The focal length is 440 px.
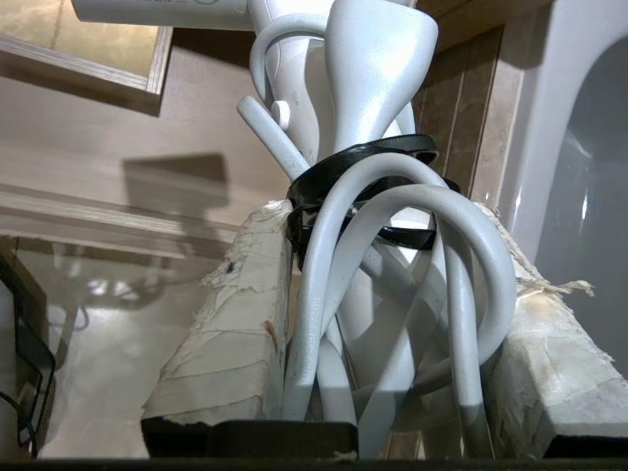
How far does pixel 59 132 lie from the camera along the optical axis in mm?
585

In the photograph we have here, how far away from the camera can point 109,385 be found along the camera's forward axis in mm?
876

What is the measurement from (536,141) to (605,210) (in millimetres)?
581

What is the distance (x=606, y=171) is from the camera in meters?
0.918

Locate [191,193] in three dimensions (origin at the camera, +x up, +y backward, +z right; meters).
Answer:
(0.062, -0.649, -0.178)

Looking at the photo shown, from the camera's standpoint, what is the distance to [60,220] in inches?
19.74

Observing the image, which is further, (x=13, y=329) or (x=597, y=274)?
(x=597, y=274)

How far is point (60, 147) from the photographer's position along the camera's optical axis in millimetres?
587

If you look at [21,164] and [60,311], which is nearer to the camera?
[21,164]

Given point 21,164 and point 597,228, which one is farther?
point 597,228

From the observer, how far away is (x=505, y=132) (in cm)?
50.0

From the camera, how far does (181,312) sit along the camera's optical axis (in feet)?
2.959

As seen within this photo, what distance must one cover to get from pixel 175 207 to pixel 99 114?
0.515ft

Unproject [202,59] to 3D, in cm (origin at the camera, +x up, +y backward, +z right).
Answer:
(25.4, -63.9, -16.1)

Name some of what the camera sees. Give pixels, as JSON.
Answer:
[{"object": "hair dryer", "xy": [369, 68]}]

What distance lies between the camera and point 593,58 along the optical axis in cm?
51.4

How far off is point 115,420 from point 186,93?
657 mm

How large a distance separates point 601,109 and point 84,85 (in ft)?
2.868
